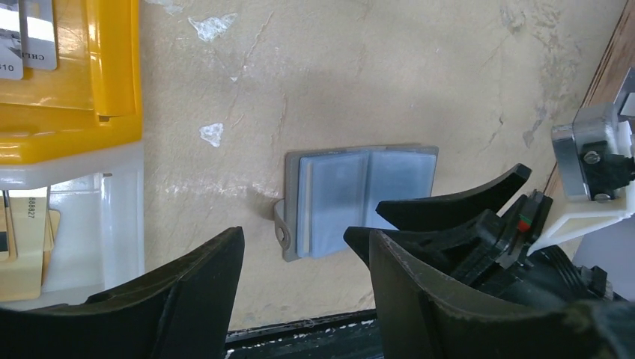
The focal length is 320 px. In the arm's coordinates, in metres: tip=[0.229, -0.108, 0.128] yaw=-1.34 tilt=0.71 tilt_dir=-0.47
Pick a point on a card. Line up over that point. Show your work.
Card: pixel (38, 45)
Where the gripper would land: (235, 170)
Gap right in the image ≈ -0.099 m
Gap up in the image ≈ 0.083 m
Image right, in the arm's axes = (cos(yaw), sin(yaw)) = (cos(-1.34), sin(-1.34)) = (0.229, -0.973)
Image up, in the arm's axes = (-sin(yaw), cos(yaw)) = (0.973, 0.229)
Move = gap right · image right + gap up · image up = -0.099 · (0.229, -0.973) + 0.083 · (0.973, 0.229) = (0.058, 0.115) m
Target = tip + move = (0.229, -0.108) + (0.058, 0.115) = (0.287, 0.007) m
Distance to move = √(0.058² + 0.115²) = 0.129 m
Lined up before moving (within 0.02 m)? 0.129 ≥ 0.02, so no
